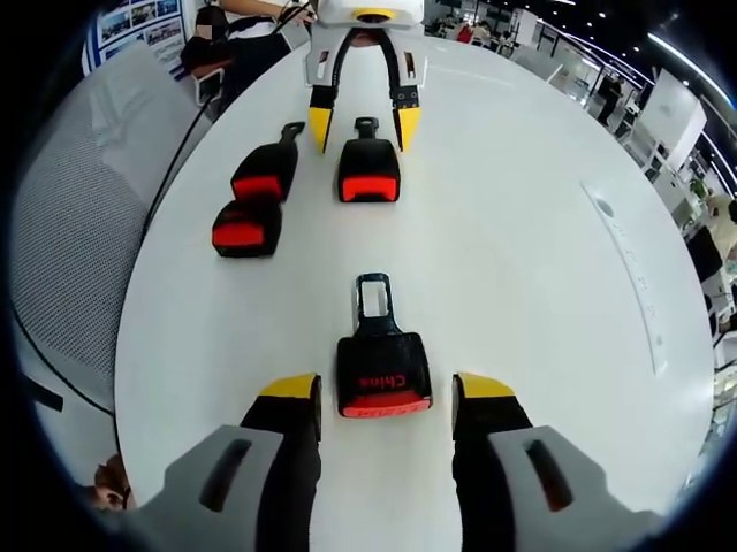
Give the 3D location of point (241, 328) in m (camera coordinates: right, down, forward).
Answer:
(-0.093, 0.037, 0.148)

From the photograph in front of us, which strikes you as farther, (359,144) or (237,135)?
(237,135)

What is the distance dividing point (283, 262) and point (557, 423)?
0.810 ft

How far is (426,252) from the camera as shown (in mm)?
182

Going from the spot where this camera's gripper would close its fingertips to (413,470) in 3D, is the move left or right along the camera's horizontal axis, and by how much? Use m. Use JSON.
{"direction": "right", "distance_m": 0.019}

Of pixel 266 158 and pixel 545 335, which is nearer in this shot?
pixel 545 335

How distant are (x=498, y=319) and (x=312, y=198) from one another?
181mm

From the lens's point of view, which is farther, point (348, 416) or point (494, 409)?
point (348, 416)

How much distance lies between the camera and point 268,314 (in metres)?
0.154

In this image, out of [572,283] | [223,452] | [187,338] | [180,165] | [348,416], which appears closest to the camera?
[223,452]

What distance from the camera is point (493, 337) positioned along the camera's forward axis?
6.03 inches

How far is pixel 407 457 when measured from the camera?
116mm

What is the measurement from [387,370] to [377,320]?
0.116 ft

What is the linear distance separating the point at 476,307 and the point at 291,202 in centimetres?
17.4

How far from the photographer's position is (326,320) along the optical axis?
0.155 meters

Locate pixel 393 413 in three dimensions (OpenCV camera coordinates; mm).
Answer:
(9, 71, 110)

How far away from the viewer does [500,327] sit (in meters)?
0.157

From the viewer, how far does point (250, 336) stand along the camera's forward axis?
0.480 ft

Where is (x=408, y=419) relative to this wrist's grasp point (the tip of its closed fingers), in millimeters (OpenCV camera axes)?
(15, 25, 3)

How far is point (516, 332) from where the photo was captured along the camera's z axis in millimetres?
155

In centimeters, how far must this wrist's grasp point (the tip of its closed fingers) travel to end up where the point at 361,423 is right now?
3.0

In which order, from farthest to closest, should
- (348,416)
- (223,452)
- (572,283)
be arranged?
(572,283)
(348,416)
(223,452)

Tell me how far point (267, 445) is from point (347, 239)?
15.2 cm

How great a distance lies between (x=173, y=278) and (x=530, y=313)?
301mm

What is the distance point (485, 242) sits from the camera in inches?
7.49

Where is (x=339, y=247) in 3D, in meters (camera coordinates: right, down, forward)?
(-0.027, -0.020, 0.181)

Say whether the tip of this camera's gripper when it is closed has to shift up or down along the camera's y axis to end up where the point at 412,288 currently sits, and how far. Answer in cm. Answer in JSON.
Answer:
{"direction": "up", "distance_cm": 5.3}
